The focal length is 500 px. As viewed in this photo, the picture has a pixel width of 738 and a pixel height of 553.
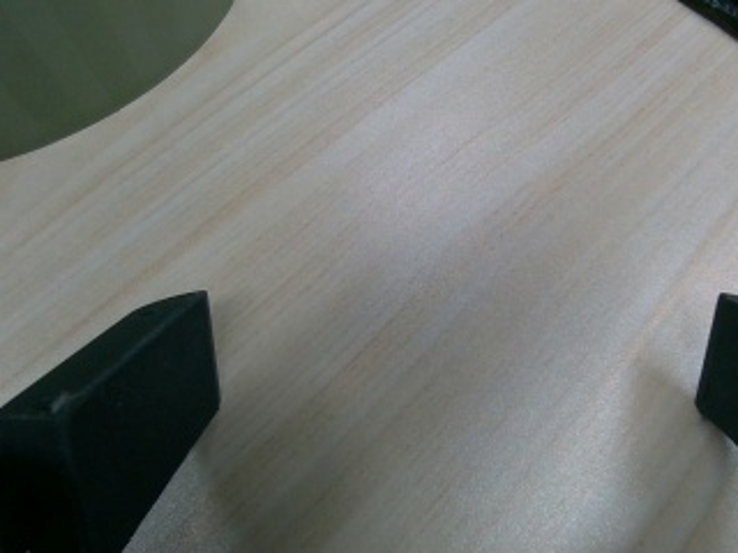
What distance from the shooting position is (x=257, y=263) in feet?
0.375

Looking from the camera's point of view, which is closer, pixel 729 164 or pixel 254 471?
pixel 254 471

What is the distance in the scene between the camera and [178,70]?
0.144 metres

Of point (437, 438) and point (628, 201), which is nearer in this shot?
point (437, 438)

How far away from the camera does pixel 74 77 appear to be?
4.94 inches

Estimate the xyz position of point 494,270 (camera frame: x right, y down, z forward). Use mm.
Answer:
(28, -1, 109)

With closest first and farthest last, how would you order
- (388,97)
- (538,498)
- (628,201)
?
1. (538,498)
2. (628,201)
3. (388,97)

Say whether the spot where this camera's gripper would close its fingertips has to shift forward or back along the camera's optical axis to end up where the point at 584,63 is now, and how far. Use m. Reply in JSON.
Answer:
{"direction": "forward", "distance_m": 0.023}

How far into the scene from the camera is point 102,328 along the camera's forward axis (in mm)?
109

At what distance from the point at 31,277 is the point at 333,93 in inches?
3.31

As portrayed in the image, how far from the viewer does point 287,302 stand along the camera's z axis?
0.359ft

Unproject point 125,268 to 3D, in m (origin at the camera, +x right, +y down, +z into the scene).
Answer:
(-0.054, -0.002, 0.116)

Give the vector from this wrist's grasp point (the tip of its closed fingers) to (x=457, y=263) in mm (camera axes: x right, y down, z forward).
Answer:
(0, -10, -2)

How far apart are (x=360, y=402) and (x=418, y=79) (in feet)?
0.291

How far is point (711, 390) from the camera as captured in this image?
83mm

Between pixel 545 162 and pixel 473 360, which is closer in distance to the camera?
pixel 473 360

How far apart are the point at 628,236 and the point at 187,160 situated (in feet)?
0.355

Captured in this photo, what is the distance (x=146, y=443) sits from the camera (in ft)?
0.228

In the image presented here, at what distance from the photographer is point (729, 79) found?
129 mm

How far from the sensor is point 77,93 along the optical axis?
0.128m

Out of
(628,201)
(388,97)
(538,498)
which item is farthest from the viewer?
(388,97)

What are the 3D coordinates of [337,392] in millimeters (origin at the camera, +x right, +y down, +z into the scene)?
(-6, 23, 100)

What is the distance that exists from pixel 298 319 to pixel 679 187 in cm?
9.5

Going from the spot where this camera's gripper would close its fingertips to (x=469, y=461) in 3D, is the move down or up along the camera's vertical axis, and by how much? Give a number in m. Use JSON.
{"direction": "down", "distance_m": 0.027}

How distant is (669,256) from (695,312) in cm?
1.4

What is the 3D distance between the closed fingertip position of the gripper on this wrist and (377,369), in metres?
0.024
